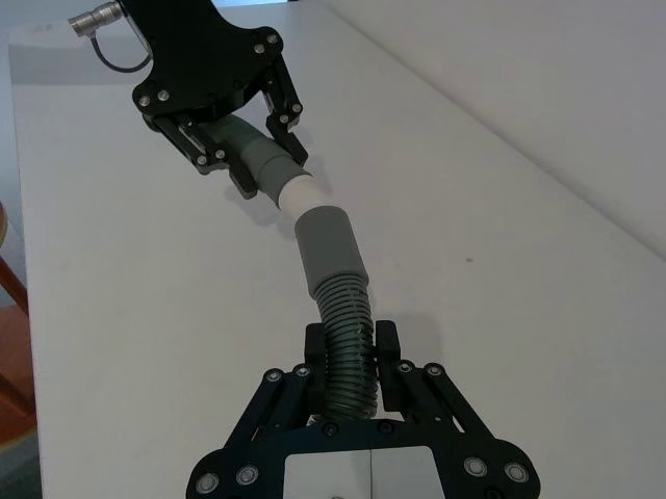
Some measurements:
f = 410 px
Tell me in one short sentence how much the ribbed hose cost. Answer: I can't tell the hose's price from the photo.
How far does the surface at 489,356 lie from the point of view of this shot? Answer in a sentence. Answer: The camera is 11.3 inches from the surface at 489,356.
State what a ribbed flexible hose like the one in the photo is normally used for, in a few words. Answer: Carrying air or fluid
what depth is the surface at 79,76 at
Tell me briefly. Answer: Maybe 19.1 inches.
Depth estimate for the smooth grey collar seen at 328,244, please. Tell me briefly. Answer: Approximately 7.0 inches.
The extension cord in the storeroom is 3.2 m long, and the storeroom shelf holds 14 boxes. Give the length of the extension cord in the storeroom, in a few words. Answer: 3.2 m
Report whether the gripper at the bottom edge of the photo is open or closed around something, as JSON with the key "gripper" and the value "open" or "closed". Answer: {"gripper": "closed"}
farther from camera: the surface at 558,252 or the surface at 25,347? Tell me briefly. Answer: The surface at 25,347, by depth.
